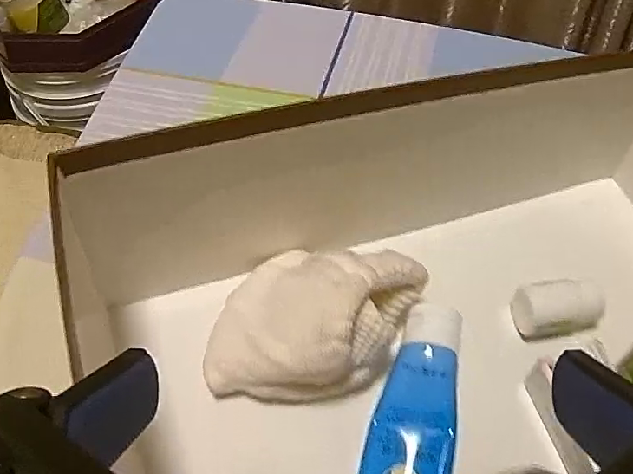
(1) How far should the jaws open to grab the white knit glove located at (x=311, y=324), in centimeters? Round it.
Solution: I'd put it at 9 cm.
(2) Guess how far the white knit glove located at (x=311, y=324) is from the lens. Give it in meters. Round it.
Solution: Close to 0.28 m.
